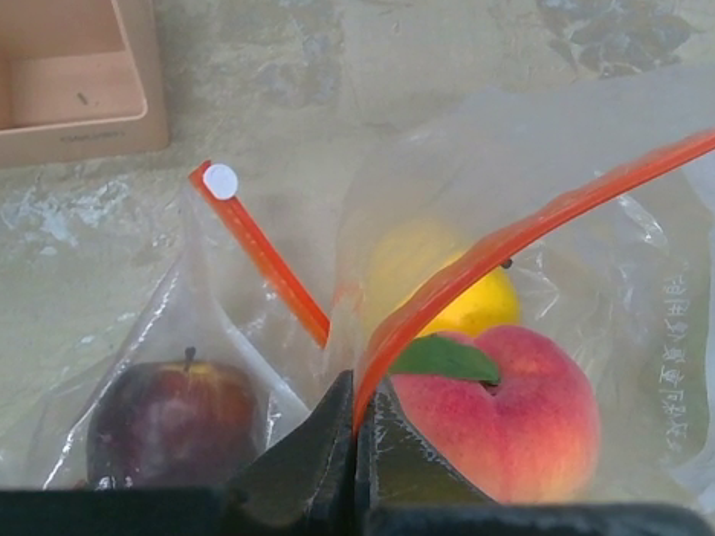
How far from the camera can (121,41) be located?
0.340 meters

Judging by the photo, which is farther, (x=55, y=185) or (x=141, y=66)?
(x=55, y=185)

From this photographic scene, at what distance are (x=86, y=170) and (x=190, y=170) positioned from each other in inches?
2.21

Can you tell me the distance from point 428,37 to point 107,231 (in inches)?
8.58

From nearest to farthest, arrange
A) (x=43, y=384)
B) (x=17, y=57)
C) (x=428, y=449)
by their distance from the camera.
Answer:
(x=428, y=449) → (x=43, y=384) → (x=17, y=57)

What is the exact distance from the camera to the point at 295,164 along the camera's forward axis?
34.4 cm

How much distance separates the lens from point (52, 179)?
0.336 m

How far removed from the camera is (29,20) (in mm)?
311

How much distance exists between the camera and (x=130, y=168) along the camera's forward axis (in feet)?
1.113

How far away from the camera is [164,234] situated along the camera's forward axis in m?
0.333

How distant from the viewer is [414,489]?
0.109 feet

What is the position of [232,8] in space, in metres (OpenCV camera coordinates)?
(-0.073, -0.154, 0.359)

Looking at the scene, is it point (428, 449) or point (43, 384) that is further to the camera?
point (43, 384)

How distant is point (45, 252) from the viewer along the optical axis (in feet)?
1.079

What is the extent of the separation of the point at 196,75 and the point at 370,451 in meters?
0.309

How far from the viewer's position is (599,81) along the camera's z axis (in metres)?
0.362

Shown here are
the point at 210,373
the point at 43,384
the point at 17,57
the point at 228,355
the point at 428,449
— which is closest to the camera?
the point at 428,449

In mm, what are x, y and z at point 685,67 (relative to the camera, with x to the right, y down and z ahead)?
(209, -128, 366)

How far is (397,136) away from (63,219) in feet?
0.627

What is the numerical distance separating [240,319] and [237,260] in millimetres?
33

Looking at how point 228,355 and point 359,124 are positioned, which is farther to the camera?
point 359,124

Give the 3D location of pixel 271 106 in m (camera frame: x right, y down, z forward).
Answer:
(-0.050, -0.094, 0.349)
